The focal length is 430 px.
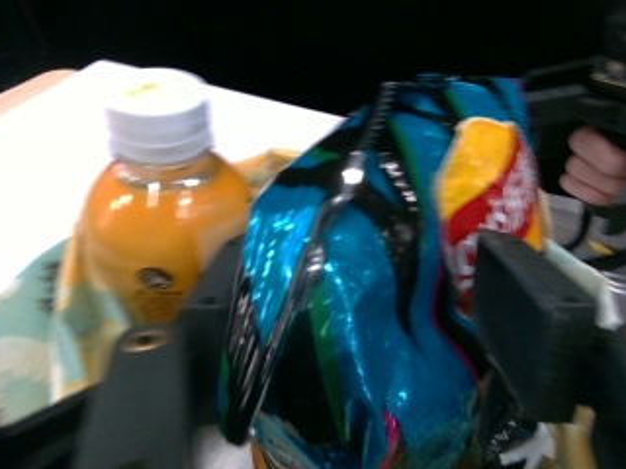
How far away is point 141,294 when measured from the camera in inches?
5.72

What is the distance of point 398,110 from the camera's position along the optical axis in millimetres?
97

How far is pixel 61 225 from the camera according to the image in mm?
312

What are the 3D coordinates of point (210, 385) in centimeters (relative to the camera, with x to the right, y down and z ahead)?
(-1.9, 2.8, 7.9)

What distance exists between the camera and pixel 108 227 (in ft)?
0.452

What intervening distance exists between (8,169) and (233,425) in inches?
14.44

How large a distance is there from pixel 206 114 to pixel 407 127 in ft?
0.226

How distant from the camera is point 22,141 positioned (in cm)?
37.9

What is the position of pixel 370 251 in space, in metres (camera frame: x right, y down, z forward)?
(0.011, 0.003, 0.077)

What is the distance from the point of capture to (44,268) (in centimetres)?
17.5

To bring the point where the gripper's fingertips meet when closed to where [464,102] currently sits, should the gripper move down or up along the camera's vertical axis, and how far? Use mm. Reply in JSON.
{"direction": "up", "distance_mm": 40}

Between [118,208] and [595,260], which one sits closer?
[118,208]

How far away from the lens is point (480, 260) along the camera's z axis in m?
0.088

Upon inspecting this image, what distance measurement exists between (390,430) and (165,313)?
0.327 feet

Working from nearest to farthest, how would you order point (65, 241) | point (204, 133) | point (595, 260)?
1. point (204, 133)
2. point (65, 241)
3. point (595, 260)

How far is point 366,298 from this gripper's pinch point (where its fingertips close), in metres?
0.038

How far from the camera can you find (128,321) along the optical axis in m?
0.148

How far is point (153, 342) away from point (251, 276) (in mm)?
20

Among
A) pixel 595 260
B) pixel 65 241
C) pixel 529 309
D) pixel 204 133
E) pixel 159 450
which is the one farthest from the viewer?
pixel 595 260

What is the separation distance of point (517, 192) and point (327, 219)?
0.048m

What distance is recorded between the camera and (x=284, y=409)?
0.077 meters

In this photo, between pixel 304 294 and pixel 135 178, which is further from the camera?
pixel 135 178

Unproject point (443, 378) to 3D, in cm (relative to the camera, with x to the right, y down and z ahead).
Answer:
(2.6, 2.9, 8.5)

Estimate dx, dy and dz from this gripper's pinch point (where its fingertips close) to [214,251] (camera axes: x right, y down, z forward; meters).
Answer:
(-0.047, -0.002, 0.028)

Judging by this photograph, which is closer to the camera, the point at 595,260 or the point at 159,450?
the point at 159,450

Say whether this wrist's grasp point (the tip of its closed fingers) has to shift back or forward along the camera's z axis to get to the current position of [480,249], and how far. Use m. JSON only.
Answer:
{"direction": "back", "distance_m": 0.025}

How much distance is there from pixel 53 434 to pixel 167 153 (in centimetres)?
8.1
